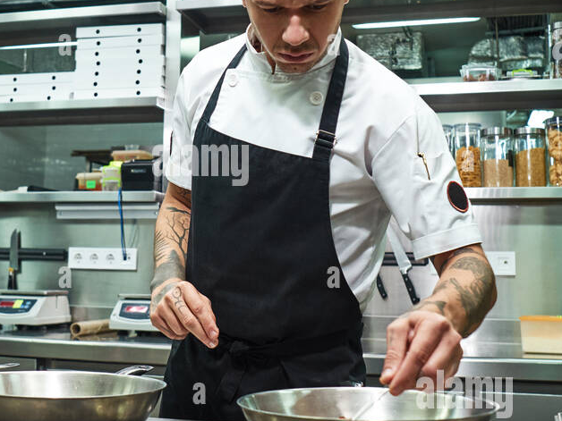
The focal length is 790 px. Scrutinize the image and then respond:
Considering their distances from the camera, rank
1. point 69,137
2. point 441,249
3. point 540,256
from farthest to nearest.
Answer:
1. point 69,137
2. point 540,256
3. point 441,249

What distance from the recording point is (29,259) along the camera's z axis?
12.1 ft

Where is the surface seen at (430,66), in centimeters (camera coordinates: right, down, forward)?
(82, -80, 450)

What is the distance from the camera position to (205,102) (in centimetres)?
179

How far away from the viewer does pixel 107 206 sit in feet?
11.7

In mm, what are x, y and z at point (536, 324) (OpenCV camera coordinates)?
(868, 392, 2811)

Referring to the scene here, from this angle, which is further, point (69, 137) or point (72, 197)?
point (69, 137)

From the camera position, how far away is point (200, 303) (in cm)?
130

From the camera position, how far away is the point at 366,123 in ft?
5.20

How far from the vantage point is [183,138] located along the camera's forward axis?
6.09ft

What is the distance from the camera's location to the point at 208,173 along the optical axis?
166 cm

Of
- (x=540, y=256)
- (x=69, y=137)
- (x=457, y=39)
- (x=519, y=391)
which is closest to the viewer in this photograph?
(x=519, y=391)

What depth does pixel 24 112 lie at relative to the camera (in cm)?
359

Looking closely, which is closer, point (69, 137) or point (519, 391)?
point (519, 391)

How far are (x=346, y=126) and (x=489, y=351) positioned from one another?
5.45 ft

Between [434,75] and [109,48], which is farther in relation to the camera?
[434,75]

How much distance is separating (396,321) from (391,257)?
2218mm

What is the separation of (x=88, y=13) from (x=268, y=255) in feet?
7.47

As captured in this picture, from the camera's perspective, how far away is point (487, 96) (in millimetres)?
3300

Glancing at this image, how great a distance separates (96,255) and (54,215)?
32 cm

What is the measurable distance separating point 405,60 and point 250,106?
2088 mm

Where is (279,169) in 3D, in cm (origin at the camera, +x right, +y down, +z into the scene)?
(0, -8, 162)

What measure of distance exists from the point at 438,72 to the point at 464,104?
139 cm
